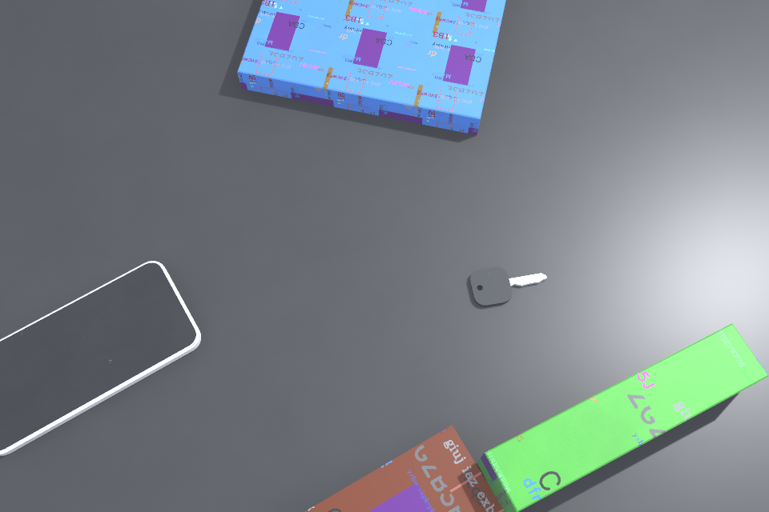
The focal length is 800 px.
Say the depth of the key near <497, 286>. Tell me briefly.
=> 548 millimeters or so.
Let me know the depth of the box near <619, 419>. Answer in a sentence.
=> The camera is 474 millimeters from the box near <619, 419>.
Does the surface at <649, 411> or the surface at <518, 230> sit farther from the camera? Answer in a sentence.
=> My answer is the surface at <518, 230>.
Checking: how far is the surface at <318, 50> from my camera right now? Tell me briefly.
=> Estimated at 598 millimeters.
